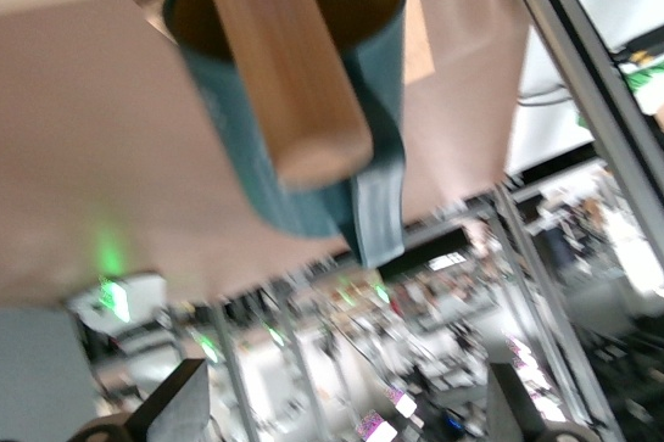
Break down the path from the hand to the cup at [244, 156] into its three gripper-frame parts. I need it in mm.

Left 33 millimeters, up 80 millimeters and back 4 millimeters.

